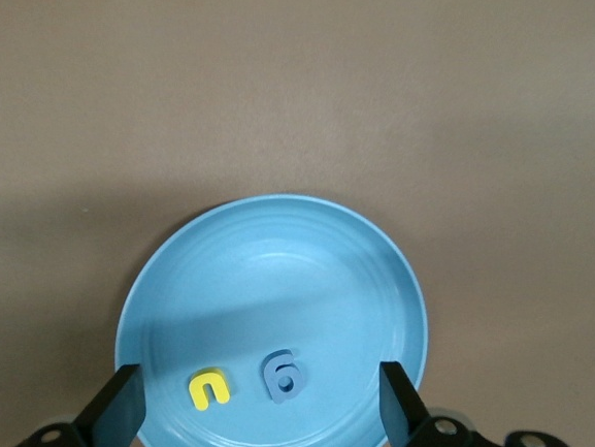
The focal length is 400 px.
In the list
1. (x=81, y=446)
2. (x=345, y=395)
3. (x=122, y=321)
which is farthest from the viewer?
(x=345, y=395)

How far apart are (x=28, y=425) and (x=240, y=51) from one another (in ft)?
0.89

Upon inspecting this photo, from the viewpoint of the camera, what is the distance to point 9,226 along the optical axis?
0.762 ft

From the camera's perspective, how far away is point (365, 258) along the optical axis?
0.27m

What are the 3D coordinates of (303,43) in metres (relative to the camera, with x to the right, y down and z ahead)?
(0.004, -0.117, 0.259)

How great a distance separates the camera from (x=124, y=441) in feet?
0.42

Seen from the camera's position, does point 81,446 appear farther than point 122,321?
No

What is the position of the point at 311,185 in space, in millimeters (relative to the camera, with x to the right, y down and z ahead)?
(10, -26, 269)

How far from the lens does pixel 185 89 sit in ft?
0.81

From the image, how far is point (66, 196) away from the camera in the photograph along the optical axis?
0.24 m

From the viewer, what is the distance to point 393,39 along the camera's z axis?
271 mm

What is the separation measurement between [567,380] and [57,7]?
1.484 ft

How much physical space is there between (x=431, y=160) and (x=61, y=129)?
0.794 feet

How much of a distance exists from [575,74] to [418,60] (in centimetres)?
13.0

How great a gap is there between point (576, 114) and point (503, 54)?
7.7 cm

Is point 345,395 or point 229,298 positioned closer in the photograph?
point 229,298

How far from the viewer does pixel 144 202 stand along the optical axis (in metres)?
0.25

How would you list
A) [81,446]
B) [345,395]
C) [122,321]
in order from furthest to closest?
1. [345,395]
2. [122,321]
3. [81,446]

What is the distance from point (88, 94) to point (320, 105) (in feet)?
0.47

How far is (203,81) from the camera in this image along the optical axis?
9.76 inches

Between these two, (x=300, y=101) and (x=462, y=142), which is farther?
(x=462, y=142)

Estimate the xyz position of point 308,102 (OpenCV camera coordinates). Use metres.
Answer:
(0.007, -0.080, 0.263)

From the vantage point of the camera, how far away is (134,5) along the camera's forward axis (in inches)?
9.27
